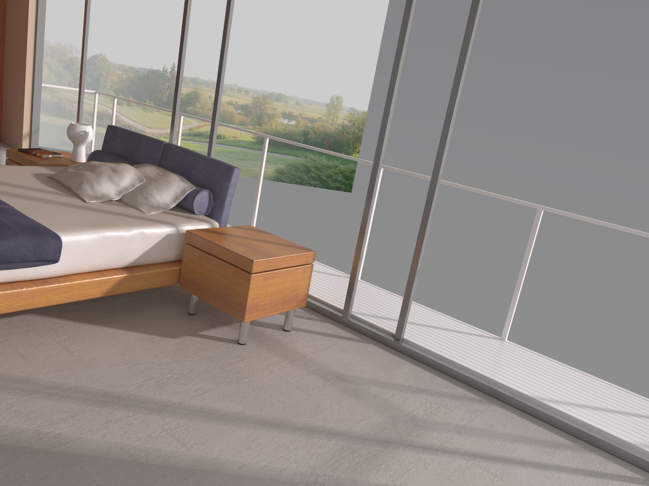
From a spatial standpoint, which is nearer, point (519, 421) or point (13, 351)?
point (13, 351)

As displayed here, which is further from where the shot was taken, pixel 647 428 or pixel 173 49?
pixel 173 49

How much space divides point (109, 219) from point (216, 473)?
1.83 metres

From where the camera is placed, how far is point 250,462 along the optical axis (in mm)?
2369

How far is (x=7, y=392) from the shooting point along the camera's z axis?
253cm

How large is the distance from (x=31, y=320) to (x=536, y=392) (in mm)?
2980

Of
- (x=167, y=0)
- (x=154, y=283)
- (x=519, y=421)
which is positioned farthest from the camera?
(x=167, y=0)

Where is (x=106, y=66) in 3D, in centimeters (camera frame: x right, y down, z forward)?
(-853, -692, 2197)

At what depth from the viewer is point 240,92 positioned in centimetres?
2320

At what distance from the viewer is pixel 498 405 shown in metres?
3.26

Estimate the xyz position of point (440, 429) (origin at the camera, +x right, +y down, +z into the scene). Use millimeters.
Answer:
(594, 962, 2888)

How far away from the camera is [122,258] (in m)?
3.38

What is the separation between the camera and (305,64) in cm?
2338

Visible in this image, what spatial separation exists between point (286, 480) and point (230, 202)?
221 centimetres

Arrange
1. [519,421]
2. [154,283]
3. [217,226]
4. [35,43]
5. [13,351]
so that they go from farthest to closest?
[35,43] → [217,226] → [154,283] → [519,421] → [13,351]

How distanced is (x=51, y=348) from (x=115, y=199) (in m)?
1.28

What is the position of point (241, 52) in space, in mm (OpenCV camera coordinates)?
(-3377, -7717, 22773)

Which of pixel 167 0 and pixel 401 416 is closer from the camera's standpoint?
pixel 401 416

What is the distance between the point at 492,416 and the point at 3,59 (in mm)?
6825

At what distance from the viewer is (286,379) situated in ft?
10.2

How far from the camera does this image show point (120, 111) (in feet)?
73.9

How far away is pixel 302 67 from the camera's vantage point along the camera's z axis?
2338cm

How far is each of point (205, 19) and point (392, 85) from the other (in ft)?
68.3
